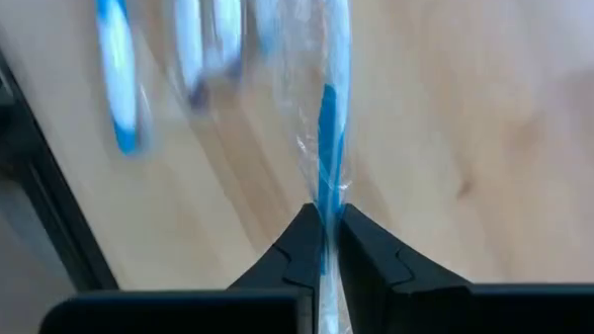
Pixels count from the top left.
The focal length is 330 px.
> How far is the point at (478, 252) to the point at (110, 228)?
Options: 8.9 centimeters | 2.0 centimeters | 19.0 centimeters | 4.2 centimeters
19.0 centimeters
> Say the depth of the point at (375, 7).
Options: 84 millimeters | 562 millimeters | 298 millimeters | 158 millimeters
158 millimeters
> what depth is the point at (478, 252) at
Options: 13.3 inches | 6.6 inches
6.6 inches
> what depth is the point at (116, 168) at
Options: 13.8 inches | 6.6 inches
6.6 inches
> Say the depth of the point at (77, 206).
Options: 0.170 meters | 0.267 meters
0.170 meters
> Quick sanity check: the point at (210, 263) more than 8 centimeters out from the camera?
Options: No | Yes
Yes
